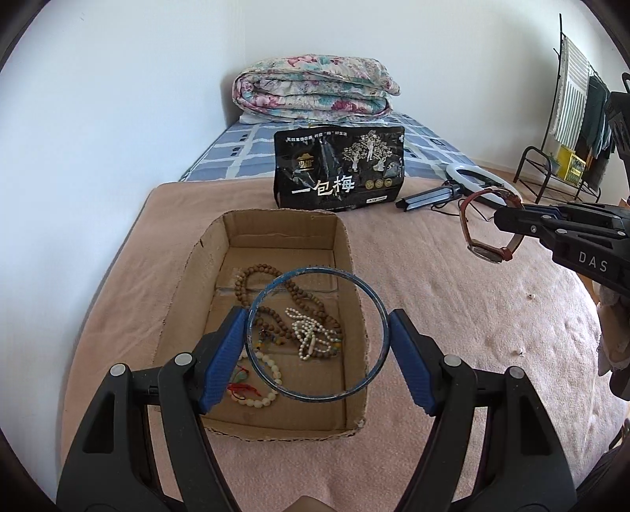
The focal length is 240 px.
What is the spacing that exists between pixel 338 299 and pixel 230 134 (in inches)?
33.30

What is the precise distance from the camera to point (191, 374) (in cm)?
6.2

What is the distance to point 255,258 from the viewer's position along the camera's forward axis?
12.88 inches

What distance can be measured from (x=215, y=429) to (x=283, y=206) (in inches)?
12.94

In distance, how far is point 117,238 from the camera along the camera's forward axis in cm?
33.6

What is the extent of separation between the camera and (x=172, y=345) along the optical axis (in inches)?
7.24

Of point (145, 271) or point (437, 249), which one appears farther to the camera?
point (437, 249)

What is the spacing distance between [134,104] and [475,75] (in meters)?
1.995

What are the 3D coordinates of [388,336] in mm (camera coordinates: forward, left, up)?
(105, -34, -42)

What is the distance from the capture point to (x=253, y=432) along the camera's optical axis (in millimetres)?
143

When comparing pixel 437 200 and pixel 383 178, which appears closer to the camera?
pixel 383 178

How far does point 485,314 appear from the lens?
267 mm

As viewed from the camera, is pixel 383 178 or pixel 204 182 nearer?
pixel 383 178

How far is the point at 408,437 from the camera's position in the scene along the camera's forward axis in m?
0.166

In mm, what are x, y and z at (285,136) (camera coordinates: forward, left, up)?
(328, 45, 163)

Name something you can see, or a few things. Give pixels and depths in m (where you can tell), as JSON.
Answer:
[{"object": "white bead strand", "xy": [309, 335]}, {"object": "black snack bag", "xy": [338, 173], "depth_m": 0.389}, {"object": "pale bead bracelet", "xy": [274, 372]}, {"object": "folded quilt", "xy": [315, 89], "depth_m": 0.885}, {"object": "brown bead necklace", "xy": [272, 299]}, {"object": "cardboard box", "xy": [347, 252], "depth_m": 0.270}]

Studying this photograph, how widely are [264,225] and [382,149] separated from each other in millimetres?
245

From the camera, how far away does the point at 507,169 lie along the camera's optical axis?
1634mm
